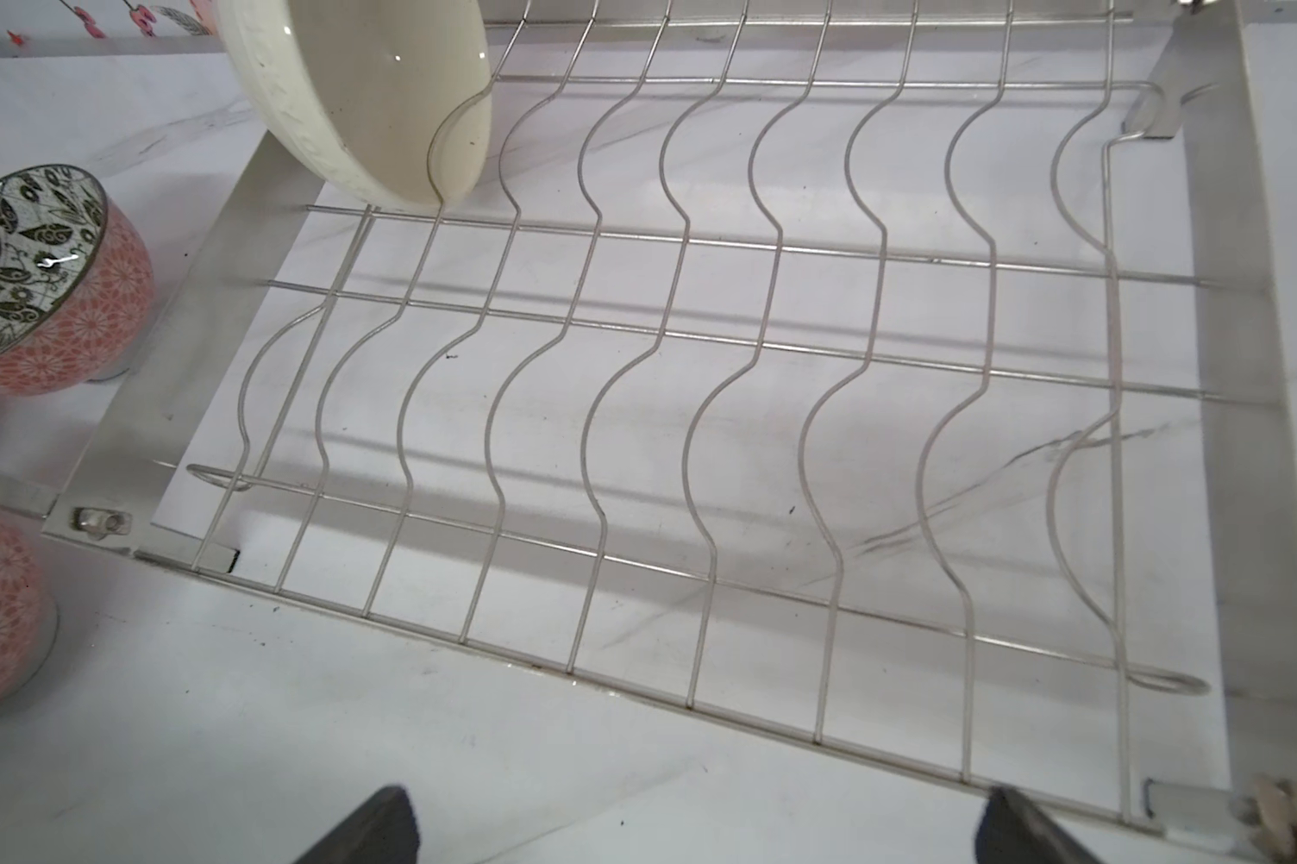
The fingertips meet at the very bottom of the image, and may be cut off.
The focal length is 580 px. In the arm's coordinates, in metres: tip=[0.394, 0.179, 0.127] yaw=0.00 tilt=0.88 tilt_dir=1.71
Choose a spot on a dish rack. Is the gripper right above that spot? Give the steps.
Dish rack: pixel (1264, 448)
Where the gripper would land: (737, 782)
Gap right in the image ~ 0.144 m
Gap up in the image ~ 0.076 m
Image right, in the arm's axes = (cos(yaw), sin(yaw)) = (cos(0.00), sin(0.00)) = (1.000, 0.000)
Image up, in the arm's axes = (-sin(yaw), cos(yaw)) = (0.000, 1.000)
Move = gap right * image right + gap up * image up = 0.144 * (1.000, 0.000) + 0.076 * (0.000, 1.000) = (0.144, 0.076) m
New position = tip + move = (0.394, 0.179) + (0.144, 0.076) = (0.538, 0.255) m
Length of the move = sqrt(0.144**2 + 0.076**2) = 0.163 m
Lined up (within 0.02 m)? 0.163 >= 0.02, so no
